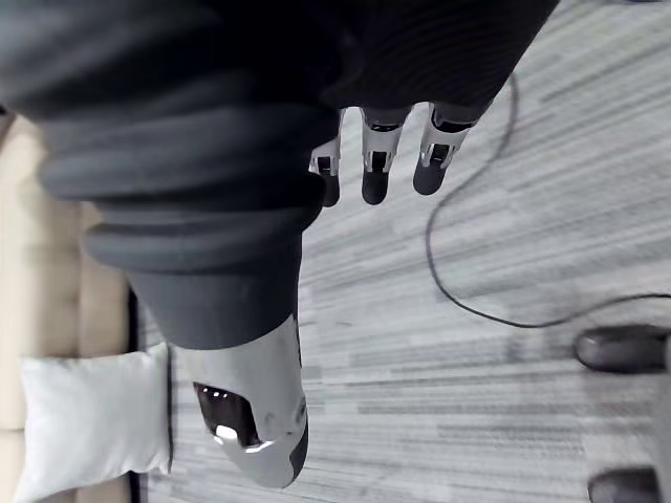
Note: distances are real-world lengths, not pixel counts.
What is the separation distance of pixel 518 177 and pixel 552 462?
49.4 centimetres

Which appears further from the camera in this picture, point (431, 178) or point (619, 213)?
point (619, 213)

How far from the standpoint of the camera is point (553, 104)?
1.916 ft

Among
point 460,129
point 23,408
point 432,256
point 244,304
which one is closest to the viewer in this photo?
point 244,304

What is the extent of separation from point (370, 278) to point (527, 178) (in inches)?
14.39

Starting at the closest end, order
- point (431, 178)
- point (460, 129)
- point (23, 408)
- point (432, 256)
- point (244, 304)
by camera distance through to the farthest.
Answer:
point (244, 304) < point (460, 129) < point (431, 178) < point (432, 256) < point (23, 408)

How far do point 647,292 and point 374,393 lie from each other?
1.661 ft

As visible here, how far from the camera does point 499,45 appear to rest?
6.8cm

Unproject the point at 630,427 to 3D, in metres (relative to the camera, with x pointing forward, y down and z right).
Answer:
(0.466, 0.245, 0.455)

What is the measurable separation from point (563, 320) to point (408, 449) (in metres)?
0.380

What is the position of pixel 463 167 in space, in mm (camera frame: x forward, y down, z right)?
(656, -201, 283)

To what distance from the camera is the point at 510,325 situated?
1.876 feet

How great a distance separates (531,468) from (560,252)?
1.213 feet

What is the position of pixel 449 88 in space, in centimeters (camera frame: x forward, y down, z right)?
(7.8, -4.4, 3.0)

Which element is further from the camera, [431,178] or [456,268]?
[456,268]

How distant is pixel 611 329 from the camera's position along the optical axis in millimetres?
492

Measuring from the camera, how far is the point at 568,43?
583 mm

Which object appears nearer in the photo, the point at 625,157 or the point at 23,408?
the point at 625,157

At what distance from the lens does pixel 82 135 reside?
0.048 meters

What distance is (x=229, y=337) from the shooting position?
0.065m

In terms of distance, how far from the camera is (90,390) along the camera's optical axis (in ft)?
3.251

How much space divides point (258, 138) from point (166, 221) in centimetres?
2.1

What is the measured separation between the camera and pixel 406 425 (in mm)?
648
